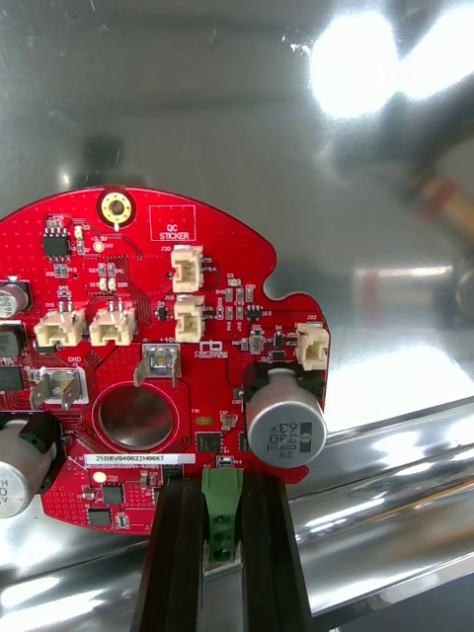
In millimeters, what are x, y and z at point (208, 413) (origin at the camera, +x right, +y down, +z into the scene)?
(-5, 28, 104)

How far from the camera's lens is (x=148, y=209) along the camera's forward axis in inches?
3.47

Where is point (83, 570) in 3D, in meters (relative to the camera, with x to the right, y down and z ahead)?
(-0.049, 0.090, 0.131)

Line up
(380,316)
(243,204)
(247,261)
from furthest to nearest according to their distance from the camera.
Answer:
(380,316), (243,204), (247,261)

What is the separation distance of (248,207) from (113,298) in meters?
0.048

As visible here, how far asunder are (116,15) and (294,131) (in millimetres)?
54

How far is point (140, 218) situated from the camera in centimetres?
8.9

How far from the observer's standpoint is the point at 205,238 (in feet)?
0.299

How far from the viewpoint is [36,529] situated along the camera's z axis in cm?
12.2

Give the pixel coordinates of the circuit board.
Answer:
[148, 336]

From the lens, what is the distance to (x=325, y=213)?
0.122 meters

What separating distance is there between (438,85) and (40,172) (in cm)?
12.2

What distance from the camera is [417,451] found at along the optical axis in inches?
6.47

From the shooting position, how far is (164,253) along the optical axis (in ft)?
0.300

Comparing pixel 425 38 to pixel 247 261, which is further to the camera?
pixel 425 38

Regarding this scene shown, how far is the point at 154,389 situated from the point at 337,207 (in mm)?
79

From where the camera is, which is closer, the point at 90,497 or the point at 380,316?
the point at 90,497

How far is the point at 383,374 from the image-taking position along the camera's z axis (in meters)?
0.147
